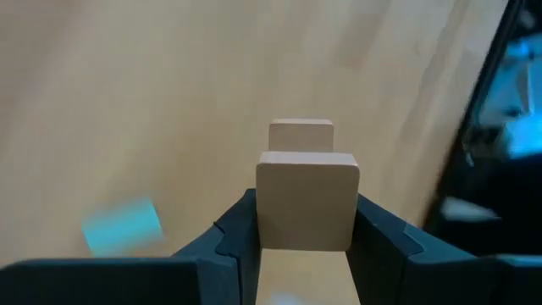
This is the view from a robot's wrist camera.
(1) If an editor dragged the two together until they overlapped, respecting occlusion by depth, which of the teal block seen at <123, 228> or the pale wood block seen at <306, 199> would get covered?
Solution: The teal block
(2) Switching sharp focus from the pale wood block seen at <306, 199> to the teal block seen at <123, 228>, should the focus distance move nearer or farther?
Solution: Farther
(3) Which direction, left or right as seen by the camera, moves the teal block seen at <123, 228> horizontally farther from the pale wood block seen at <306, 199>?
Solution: Left
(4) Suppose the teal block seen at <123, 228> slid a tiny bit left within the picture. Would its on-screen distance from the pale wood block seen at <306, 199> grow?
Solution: Yes
